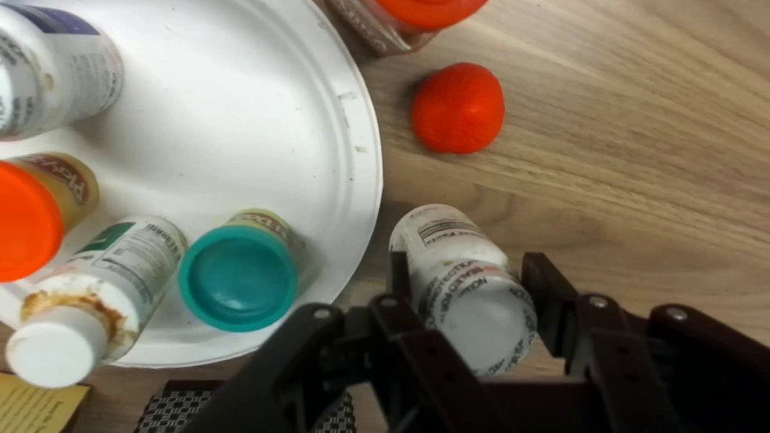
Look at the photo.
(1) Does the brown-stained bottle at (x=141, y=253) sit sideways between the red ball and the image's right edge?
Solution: no
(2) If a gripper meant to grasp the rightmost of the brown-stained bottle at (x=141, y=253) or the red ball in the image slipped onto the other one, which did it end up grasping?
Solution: the brown-stained bottle
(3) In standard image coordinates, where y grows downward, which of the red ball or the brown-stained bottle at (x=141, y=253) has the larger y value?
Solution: the brown-stained bottle
